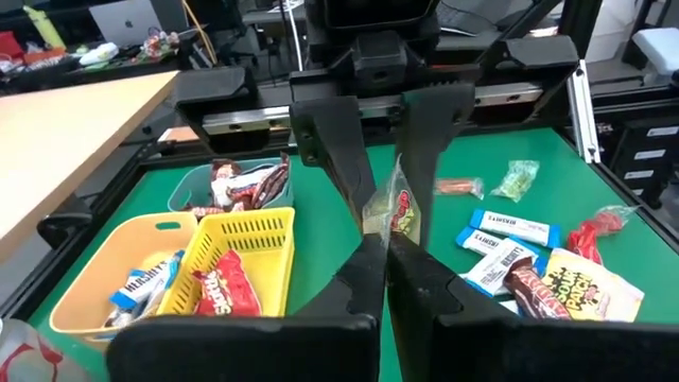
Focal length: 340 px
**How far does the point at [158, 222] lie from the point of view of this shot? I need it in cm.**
42.4

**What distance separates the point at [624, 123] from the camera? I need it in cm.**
55.4

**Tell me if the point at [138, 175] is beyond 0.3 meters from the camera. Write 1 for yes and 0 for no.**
1

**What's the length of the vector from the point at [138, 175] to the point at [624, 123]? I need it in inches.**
32.8

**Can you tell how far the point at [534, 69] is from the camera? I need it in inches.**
6.5

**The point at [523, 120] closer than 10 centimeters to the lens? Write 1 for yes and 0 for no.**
0

